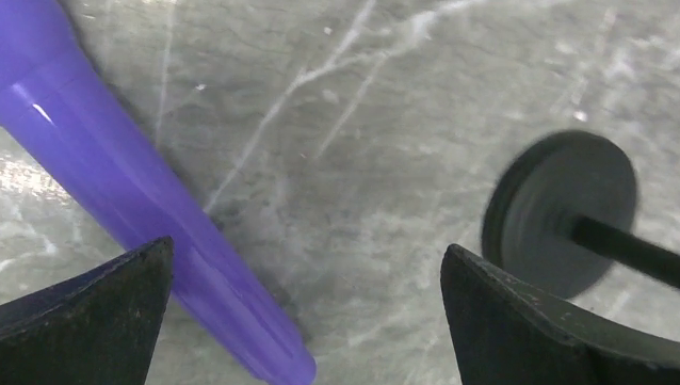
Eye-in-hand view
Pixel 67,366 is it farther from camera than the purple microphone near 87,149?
No
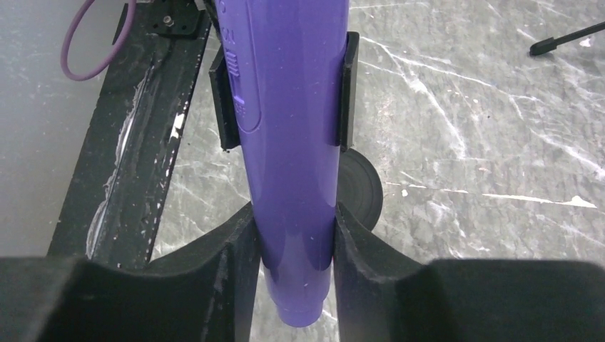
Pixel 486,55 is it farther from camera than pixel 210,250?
Yes
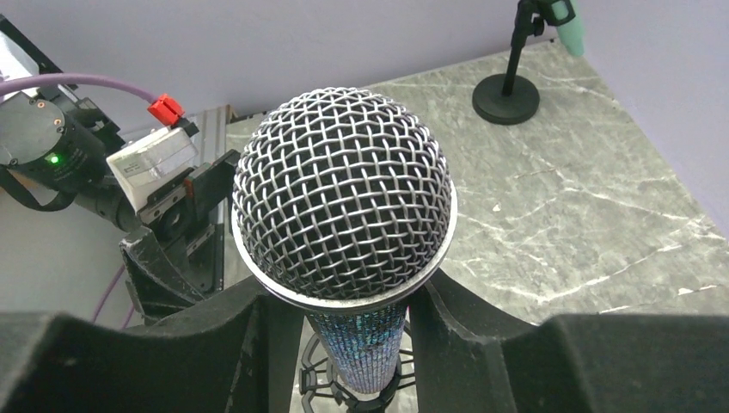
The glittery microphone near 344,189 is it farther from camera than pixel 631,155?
No
